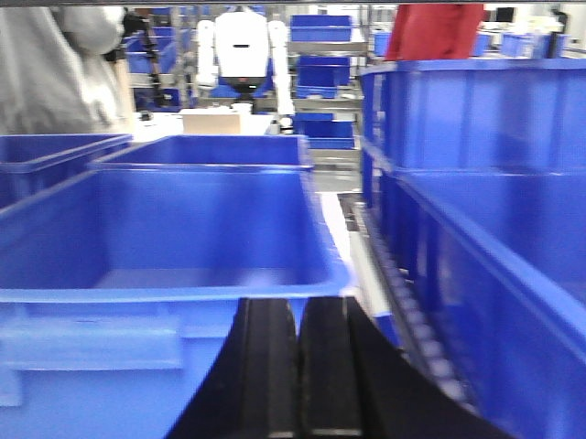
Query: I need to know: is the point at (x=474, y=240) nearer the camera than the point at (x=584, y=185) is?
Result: Yes.
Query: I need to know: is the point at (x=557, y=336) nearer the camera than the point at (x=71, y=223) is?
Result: Yes.
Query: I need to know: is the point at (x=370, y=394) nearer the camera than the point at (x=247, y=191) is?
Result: Yes.
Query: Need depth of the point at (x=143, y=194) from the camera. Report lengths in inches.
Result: 25.9
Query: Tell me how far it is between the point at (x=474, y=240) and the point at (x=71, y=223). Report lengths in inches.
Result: 18.5
